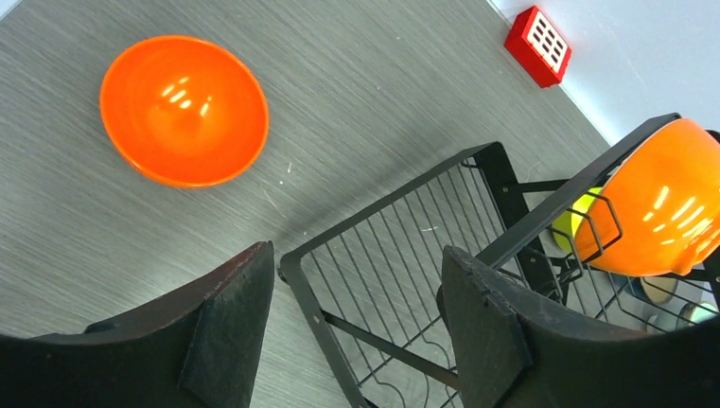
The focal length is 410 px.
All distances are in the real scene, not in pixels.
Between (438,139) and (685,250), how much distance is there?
0.976ft

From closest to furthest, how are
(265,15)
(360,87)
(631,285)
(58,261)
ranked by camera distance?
(58,261), (265,15), (360,87), (631,285)

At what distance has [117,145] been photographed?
0.920ft

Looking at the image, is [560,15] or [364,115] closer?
[364,115]

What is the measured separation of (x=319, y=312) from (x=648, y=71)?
1.886 ft

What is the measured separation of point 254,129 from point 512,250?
22.2cm

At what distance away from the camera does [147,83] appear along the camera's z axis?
12.13 inches

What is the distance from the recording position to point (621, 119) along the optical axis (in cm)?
67.2

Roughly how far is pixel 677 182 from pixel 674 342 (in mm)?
250

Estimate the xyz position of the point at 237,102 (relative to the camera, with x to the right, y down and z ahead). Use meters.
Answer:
(-0.103, -0.084, 0.341)

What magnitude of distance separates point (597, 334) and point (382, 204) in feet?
1.183

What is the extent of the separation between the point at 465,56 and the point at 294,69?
0.810ft

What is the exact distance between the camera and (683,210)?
0.236m

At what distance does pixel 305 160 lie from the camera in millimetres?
419

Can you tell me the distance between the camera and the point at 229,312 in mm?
98

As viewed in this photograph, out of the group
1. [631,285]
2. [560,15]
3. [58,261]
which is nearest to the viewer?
[58,261]

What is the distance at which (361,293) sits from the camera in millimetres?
422

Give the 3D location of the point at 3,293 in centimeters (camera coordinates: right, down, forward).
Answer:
(-26.0, 6.6, 29.7)

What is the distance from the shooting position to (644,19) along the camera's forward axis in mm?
520

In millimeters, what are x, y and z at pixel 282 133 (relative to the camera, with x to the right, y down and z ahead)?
(-77, -71, 409)

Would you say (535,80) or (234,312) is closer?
(234,312)

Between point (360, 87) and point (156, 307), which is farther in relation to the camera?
point (360, 87)

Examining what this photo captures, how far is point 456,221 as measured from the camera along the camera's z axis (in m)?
0.494
